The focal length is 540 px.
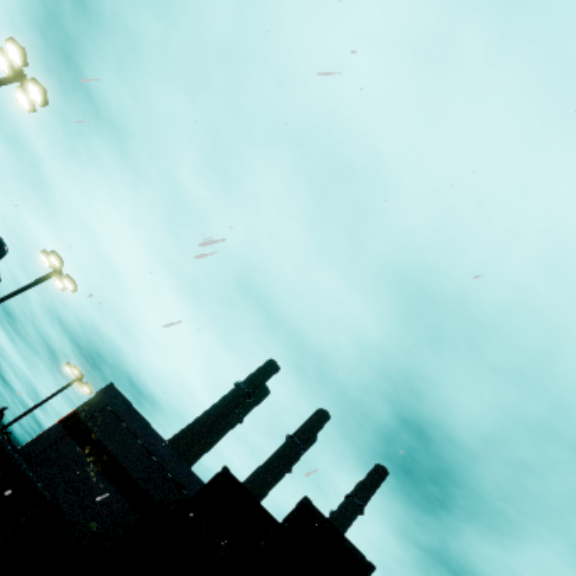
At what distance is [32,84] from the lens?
58.4 feet

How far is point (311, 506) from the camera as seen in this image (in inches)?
582

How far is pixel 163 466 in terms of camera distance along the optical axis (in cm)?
3371

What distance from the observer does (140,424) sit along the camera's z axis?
34.8 metres

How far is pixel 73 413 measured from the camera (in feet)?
114
